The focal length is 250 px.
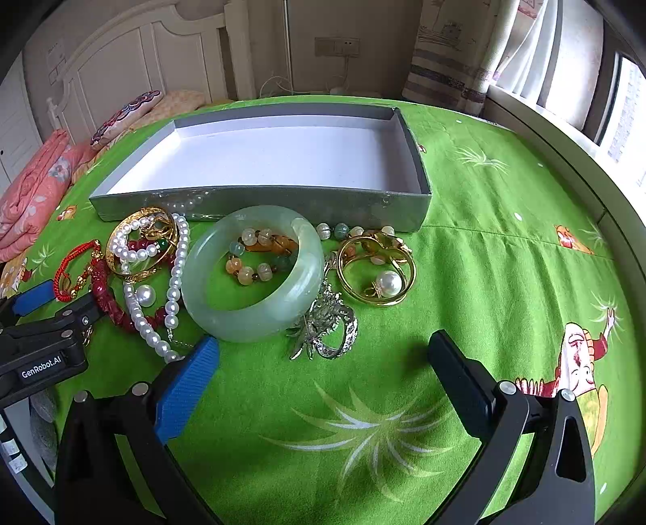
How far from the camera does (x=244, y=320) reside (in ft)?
0.33

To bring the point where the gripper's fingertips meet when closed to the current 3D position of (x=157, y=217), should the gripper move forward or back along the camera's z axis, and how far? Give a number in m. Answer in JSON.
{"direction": "forward", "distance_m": 0.021}

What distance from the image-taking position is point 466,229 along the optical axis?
15.9 cm

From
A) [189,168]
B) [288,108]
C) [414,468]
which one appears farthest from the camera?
[288,108]

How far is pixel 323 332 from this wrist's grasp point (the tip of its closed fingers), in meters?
0.02

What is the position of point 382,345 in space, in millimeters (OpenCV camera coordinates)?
(28, 38, 115)

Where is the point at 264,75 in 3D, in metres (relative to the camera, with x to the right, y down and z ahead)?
(-0.256, -0.808, 0.801)

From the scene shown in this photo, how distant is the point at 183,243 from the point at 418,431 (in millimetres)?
166

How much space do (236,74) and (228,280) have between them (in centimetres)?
106.4

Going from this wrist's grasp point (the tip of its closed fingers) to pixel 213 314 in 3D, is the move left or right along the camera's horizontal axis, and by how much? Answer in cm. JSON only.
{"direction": "left", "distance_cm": 5.1}

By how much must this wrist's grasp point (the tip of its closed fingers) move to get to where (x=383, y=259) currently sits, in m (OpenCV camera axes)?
(0.033, -0.041, 0.013)

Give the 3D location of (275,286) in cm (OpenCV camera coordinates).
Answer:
(-2.7, 1.1, 13.5)

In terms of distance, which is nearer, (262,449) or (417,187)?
(262,449)

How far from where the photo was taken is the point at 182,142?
0.26m

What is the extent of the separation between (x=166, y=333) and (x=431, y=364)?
5.53 inches

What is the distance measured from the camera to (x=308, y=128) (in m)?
0.25

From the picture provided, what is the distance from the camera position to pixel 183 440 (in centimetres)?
8.4

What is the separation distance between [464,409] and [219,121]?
35.7cm

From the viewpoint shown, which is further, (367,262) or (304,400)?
(367,262)

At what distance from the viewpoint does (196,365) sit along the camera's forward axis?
0.09 metres

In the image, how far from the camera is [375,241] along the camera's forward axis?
0.450 feet

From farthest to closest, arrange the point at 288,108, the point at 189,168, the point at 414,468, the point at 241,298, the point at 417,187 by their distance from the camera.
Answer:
the point at 288,108 → the point at 189,168 → the point at 417,187 → the point at 241,298 → the point at 414,468

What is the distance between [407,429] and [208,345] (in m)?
0.10

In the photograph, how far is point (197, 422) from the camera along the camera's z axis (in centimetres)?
9.1

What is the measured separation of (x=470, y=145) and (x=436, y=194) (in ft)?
0.50

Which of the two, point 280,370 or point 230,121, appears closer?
point 280,370

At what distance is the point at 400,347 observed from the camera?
0.11 meters
